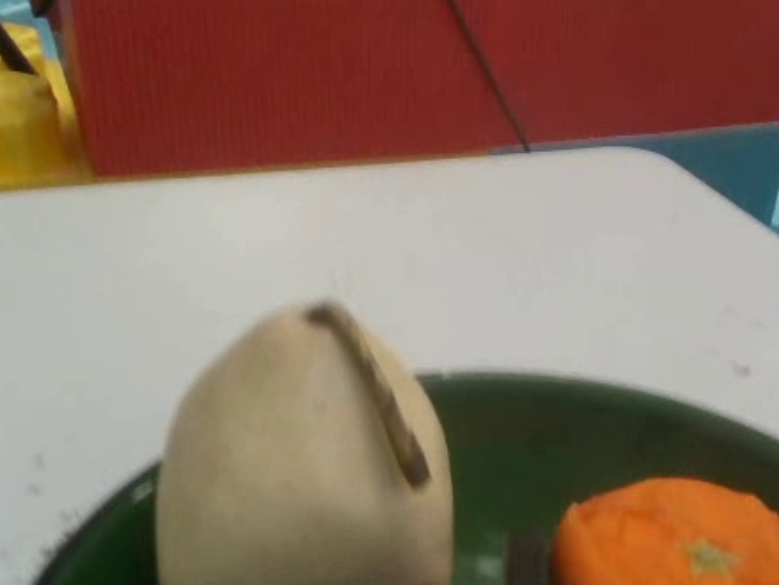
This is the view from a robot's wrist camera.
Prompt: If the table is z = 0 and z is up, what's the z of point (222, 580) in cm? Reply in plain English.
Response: It's 5.3 cm up.

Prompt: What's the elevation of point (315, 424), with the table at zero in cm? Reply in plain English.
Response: It's 8.0 cm up.

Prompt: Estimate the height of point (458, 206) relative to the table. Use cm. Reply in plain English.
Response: Its height is 0.0 cm.

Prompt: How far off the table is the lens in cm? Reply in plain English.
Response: It's 20.7 cm up.

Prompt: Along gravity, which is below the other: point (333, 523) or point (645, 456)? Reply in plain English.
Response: Point (645, 456) is lower.

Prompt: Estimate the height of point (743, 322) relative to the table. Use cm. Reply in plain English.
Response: It's 0.0 cm up.

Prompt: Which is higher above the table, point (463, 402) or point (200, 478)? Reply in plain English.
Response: Point (200, 478) is higher.

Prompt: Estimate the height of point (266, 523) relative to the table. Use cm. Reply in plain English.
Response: It's 6.5 cm up.

